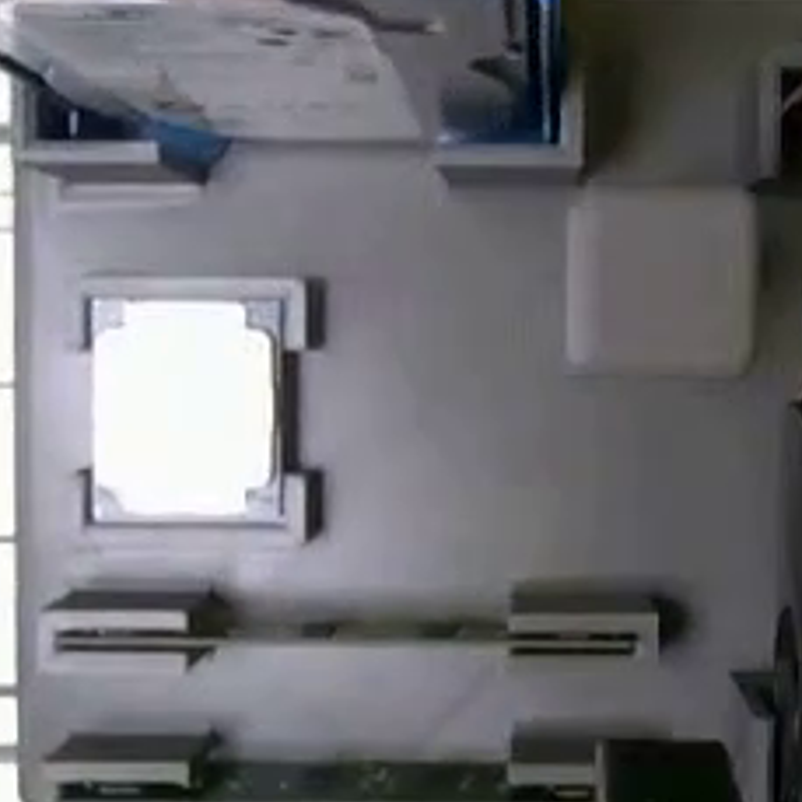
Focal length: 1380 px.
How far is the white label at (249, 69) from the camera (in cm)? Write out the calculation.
Physical size: about 6.7 cm
Opposite edges: (38, 64), (395, 73)
Size in pixels = sqrt((395 - 38)^2 + (73 - 64)^2) = 357 px
Distance from the camera = focal length * physical size / size in pixels = 1380 * 6.7 / 357 = 25.9 cm
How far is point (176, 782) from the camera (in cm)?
32.4
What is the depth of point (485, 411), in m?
0.342
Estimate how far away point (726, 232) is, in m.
0.203
